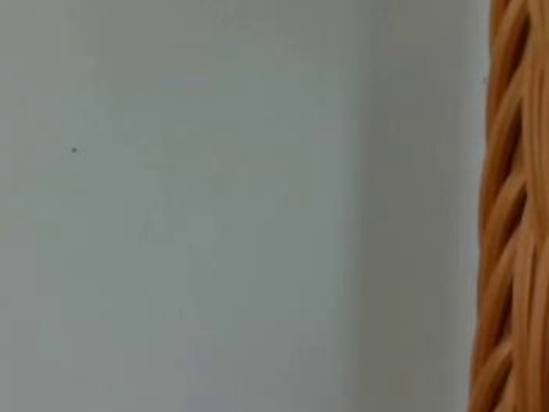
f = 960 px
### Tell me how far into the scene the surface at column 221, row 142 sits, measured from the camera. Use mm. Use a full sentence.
The z-distance from the camera to the surface at column 221, row 142 is 280mm.

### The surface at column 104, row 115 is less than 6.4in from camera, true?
No.

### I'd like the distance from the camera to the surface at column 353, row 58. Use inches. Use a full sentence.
The z-distance from the camera to the surface at column 353, row 58 is 11.5in.

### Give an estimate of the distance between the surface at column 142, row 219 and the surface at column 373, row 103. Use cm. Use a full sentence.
distance from the surface at column 142, row 219 to the surface at column 373, row 103 is roughly 8.1cm

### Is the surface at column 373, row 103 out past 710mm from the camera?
No.

